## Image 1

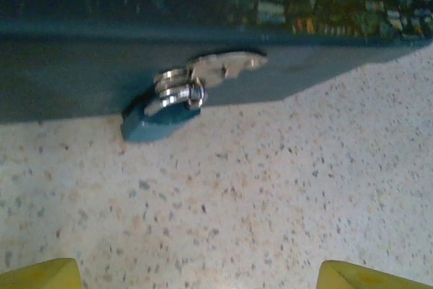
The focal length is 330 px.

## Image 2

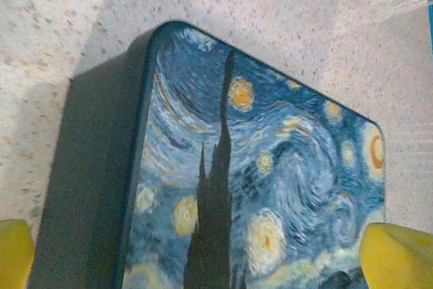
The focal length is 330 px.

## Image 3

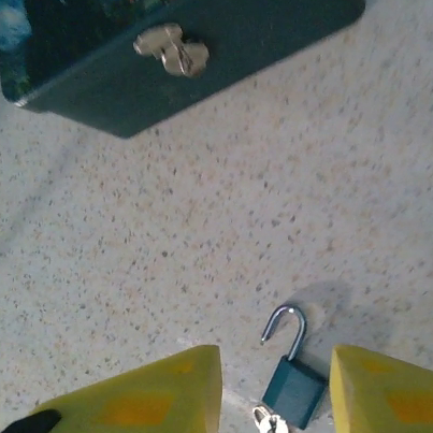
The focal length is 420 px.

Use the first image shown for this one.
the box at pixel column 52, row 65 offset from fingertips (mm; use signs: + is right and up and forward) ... [-30, 59, 0]
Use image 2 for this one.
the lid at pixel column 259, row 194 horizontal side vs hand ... right
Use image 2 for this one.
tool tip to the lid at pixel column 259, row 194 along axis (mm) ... 29
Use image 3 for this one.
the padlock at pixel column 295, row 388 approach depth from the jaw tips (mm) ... 70
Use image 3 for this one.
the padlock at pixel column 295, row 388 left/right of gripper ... right
